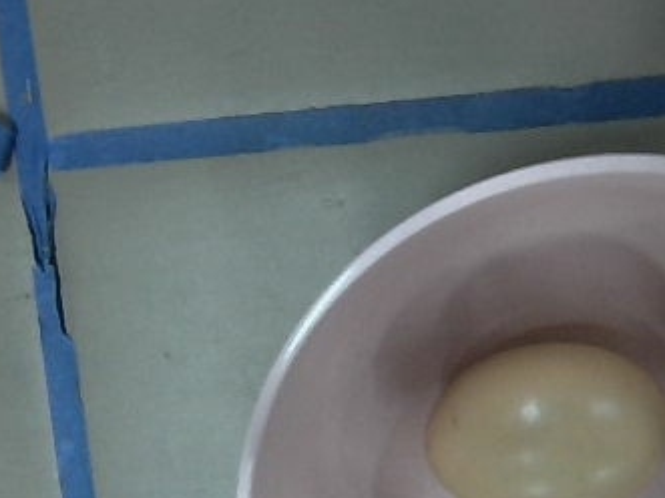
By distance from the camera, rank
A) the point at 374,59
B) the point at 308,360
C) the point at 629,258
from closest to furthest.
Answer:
the point at 308,360, the point at 629,258, the point at 374,59

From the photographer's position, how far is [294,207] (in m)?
0.250

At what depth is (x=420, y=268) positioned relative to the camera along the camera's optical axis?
0.656 ft

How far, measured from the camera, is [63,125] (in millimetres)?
260

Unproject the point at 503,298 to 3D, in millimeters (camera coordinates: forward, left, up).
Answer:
(230, -43, -12)

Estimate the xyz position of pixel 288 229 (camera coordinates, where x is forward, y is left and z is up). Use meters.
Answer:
(0.251, 0.012, 0.005)

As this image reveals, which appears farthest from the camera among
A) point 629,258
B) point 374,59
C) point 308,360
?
point 374,59

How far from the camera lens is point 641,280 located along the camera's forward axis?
0.223 meters

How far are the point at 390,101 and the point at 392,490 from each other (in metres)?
0.100

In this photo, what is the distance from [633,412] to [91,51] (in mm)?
167

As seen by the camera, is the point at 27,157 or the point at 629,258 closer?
the point at 629,258

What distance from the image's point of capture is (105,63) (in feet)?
0.842

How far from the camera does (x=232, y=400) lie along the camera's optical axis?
25.9 cm

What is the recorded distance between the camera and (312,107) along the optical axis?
247 millimetres

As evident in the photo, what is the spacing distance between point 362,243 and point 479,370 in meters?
0.051

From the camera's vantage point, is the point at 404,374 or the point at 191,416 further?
the point at 191,416

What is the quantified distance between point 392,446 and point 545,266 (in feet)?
0.195

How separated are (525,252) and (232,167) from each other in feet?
0.273

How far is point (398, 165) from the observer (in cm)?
24.4

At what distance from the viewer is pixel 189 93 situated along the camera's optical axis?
0.830ft

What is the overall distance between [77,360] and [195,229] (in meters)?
0.051

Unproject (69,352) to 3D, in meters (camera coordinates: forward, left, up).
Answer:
(0.266, 0.073, -0.029)

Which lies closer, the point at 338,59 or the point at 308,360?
the point at 308,360
